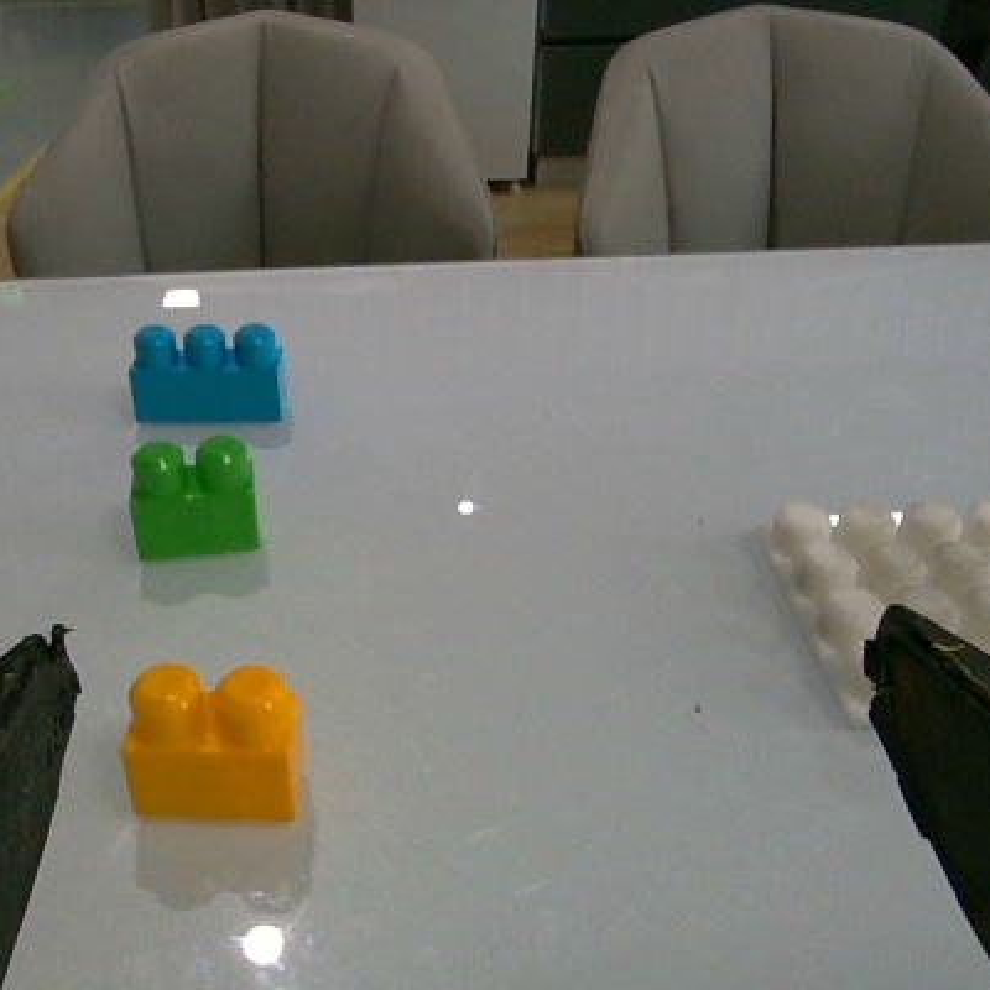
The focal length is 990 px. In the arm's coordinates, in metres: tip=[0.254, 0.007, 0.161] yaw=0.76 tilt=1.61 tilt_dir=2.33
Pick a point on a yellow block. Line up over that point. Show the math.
Yellow block: pixel (216, 743)
Spot straight below the gripper: below the image
Gap right in the image ≈ -0.055 m
Gap up in the image ≈ 0.187 m
Image right, in the arm's axes = (cos(yaw), sin(yaw)) = (cos(0.76), sin(0.76)) = (0.725, 0.689)
Image up, in the arm's axes = (-sin(yaw), cos(yaw)) = (-0.689, 0.725)
Move = gap right × image right + gap up × image up = -0.055 × (0.725, 0.689) + 0.187 × (-0.689, 0.725) = (-0.169, 0.098) m
Target = tip + move = (0.254, 0.007) + (-0.169, 0.098) = (0.085, 0.105) m
Distance to move = √((-0.169)² + 0.098²) = 0.195 m
Already lined up (within 0.02 m)? 0.195 ≥ 0.02, so no
